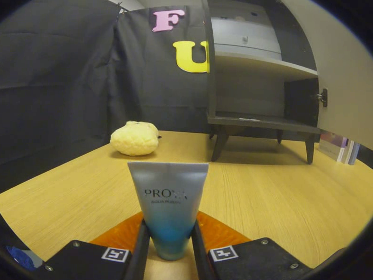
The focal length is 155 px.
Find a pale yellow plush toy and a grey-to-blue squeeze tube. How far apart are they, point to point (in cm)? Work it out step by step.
Pale yellow plush toy: pixel (134, 138), depth ≈ 39.3 cm
Grey-to-blue squeeze tube: pixel (169, 205), depth ≈ 9.6 cm
Gap across the image ≈ 11.6 cm
Depth gap = 39.3 - 9.6 = 29.7 cm
Straight-line distance = sqrt(gap across the image^2 + depth gap^2) = sqrt(11.6^2 + 29.7^2) = 31.9 cm
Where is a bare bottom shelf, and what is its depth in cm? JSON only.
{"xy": [263, 121], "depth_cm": 34.1}
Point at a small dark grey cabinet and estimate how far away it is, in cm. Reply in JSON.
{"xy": [258, 87], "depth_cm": 51.1}
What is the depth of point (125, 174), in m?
0.323
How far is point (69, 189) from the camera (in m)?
0.235
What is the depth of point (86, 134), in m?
0.790
